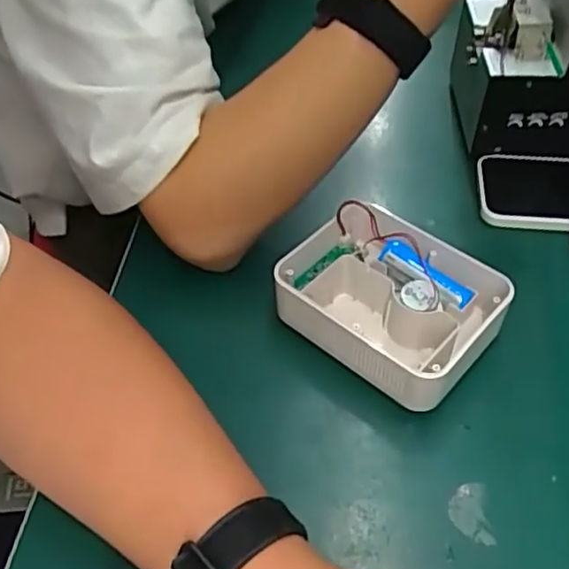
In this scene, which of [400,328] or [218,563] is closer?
[218,563]

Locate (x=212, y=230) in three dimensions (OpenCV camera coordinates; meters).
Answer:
(-0.045, -0.034, 0.404)

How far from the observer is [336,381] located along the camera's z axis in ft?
1.32

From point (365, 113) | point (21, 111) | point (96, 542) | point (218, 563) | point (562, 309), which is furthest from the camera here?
point (21, 111)

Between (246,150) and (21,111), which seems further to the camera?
(21,111)

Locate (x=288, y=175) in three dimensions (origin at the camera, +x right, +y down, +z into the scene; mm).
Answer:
(2, -66, 390)

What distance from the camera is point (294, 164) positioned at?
15.26 inches

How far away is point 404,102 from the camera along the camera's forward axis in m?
0.54

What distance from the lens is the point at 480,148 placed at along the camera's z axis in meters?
0.52

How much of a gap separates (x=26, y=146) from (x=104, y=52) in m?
0.27

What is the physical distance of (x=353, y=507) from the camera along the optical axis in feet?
1.14

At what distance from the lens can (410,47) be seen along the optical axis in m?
0.37

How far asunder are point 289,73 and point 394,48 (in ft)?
0.20

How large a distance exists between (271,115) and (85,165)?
127 mm

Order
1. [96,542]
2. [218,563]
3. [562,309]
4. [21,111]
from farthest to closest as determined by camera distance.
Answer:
[21,111], [562,309], [96,542], [218,563]

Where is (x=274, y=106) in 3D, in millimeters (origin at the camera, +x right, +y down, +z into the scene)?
(-6, -108, 388)

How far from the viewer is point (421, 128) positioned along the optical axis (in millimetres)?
554

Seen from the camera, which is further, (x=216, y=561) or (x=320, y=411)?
(x=320, y=411)

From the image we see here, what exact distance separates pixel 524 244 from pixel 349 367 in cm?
17.9

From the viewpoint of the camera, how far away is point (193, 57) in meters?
0.41

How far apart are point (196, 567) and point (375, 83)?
0.27 meters

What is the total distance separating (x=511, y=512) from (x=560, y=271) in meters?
0.19

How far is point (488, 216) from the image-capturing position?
19.10 inches
